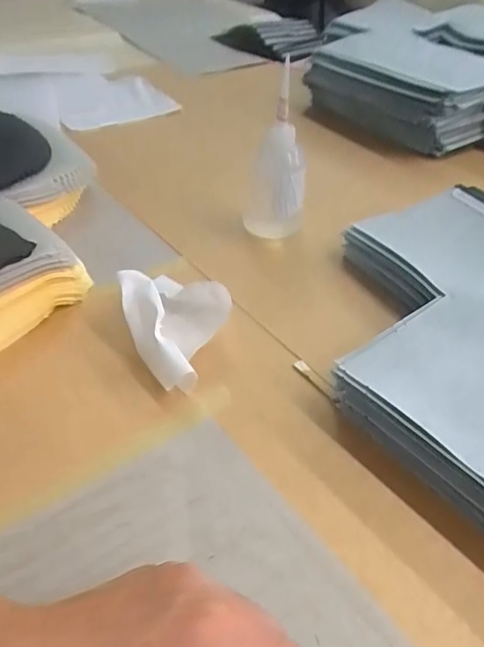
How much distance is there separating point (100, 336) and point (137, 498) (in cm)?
15.5

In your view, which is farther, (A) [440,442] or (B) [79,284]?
(B) [79,284]

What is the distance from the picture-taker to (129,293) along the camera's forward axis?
409mm

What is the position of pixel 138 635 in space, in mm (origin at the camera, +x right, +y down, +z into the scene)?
(-38, 115, 186)

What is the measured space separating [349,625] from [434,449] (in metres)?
0.12

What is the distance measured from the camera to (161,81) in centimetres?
98.8

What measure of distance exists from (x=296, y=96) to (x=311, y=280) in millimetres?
464

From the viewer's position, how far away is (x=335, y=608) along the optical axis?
283mm

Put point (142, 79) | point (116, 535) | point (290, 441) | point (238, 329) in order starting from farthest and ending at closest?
point (142, 79) > point (238, 329) > point (290, 441) > point (116, 535)

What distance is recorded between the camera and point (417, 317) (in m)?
0.41

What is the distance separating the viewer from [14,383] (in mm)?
394

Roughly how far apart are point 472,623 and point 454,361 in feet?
0.56

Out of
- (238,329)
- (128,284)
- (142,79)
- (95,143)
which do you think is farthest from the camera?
(142,79)

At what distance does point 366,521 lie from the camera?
0.32 m

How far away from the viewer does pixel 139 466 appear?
1.093 feet

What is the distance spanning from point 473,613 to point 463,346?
0.18m

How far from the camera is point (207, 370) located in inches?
15.89

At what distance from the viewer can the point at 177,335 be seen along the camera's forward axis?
420 mm

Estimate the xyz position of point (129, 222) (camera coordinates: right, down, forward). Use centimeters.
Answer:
(-13.8, -12.4, 61.6)

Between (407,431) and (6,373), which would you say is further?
(6,373)

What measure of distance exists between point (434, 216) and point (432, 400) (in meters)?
0.26

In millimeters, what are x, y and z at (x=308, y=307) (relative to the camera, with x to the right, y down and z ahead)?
(71, -18, 539)

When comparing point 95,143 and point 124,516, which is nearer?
point 124,516
